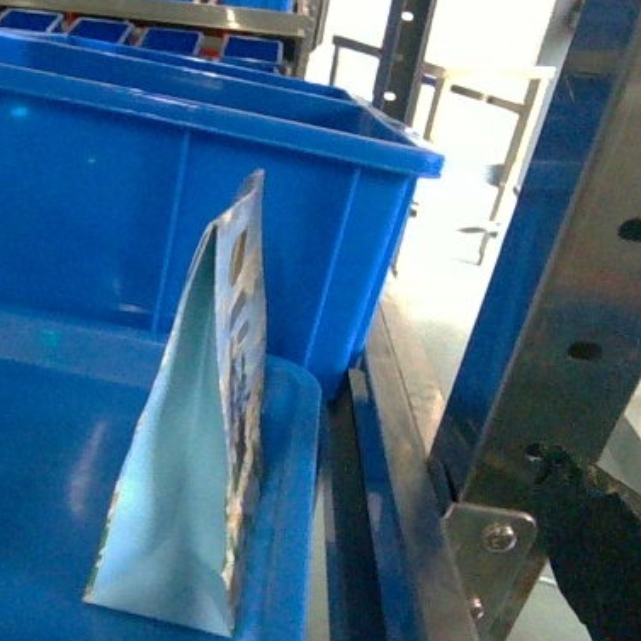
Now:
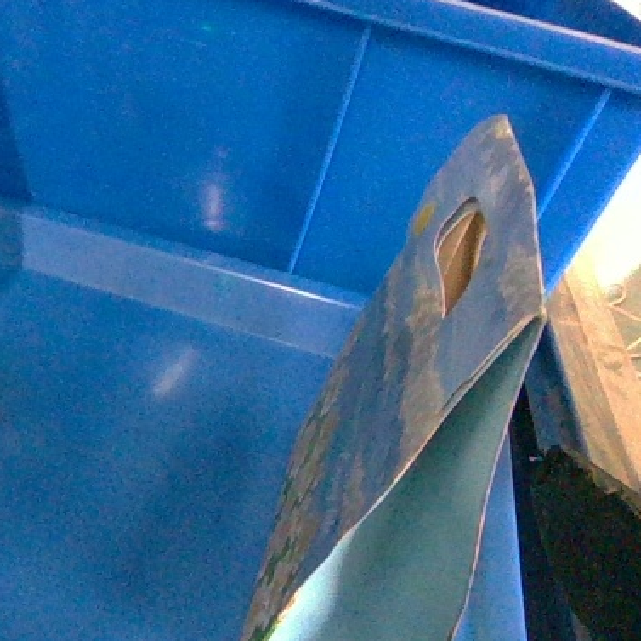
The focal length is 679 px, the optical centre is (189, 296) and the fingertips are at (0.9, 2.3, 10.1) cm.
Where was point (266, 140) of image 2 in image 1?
[126, 226]
